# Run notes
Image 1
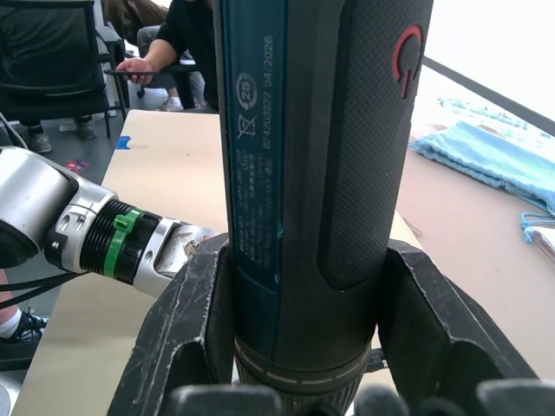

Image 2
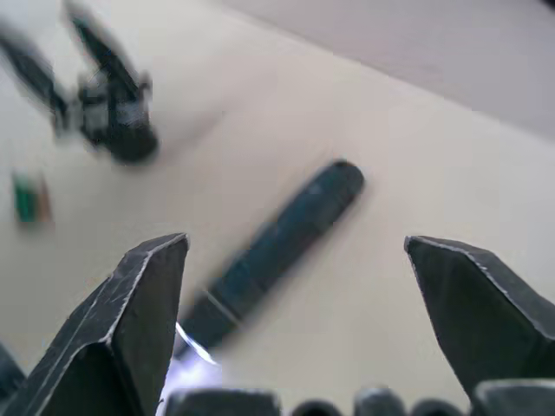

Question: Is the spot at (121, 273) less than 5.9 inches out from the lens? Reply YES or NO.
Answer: YES.

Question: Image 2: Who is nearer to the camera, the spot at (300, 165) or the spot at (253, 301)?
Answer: The spot at (253, 301).

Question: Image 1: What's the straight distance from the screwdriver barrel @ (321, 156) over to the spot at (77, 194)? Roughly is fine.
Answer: 9 inches.

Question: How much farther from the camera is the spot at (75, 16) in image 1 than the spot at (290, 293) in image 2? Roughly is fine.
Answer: 40 inches.

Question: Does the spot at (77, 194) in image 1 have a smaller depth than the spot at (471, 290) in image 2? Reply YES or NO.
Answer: NO.

